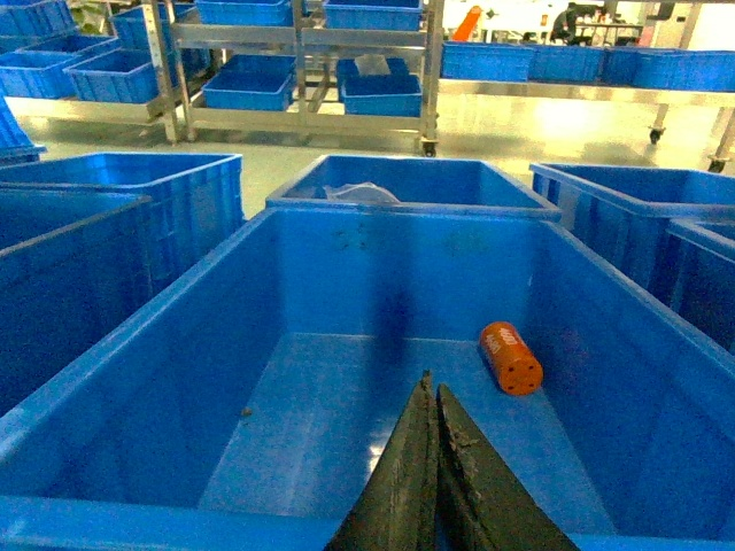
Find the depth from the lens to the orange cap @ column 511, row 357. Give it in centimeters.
roughly 45 cm

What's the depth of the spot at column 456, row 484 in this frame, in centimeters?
roughly 7 cm

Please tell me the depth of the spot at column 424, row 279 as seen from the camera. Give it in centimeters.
roughly 54 cm

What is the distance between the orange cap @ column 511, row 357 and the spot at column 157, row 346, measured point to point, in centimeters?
roughly 32 cm

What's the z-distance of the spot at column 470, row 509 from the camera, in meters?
roughly 0.07 m

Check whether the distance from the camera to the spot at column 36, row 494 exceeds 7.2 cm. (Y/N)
Y

